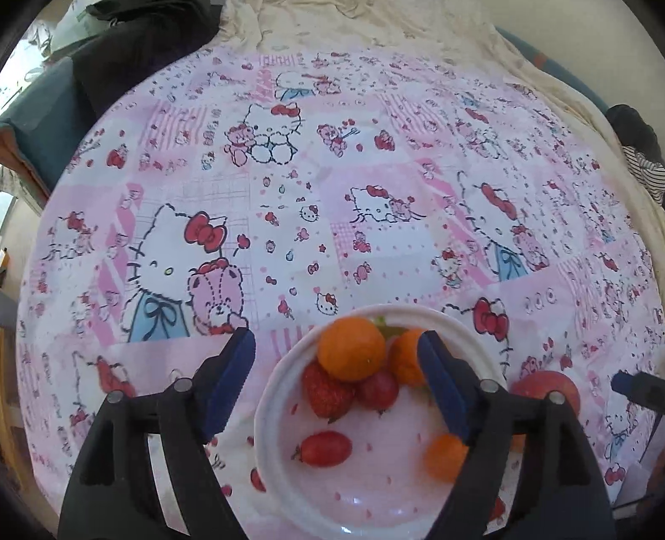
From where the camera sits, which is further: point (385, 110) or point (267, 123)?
point (385, 110)

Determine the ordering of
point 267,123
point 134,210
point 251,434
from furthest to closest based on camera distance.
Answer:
point 267,123 > point 134,210 > point 251,434

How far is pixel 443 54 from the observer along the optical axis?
0.60m

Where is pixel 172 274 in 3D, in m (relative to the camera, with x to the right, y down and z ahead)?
(-0.125, 0.004, 0.176)

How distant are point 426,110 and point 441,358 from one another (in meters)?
0.38

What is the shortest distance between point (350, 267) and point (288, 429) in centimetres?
13.2

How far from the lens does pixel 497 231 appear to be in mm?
238

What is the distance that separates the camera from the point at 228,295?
179 millimetres

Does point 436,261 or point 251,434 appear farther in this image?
point 436,261

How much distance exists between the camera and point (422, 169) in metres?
0.27

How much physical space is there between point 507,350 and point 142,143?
1.468ft

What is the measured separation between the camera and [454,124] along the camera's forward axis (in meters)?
0.32

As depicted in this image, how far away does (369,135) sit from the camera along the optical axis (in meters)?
0.29

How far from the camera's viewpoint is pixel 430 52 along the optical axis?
586 mm

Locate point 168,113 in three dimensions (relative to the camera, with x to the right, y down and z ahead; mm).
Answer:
(-221, -208, 249)

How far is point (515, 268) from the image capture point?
222 mm

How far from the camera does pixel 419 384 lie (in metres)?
0.17

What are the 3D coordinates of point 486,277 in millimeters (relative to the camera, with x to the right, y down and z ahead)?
(144, 7, 211)

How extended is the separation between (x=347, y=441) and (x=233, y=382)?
108mm

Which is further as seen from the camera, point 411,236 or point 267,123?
point 267,123

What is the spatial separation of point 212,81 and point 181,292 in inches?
15.05

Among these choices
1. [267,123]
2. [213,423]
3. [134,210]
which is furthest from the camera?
[267,123]
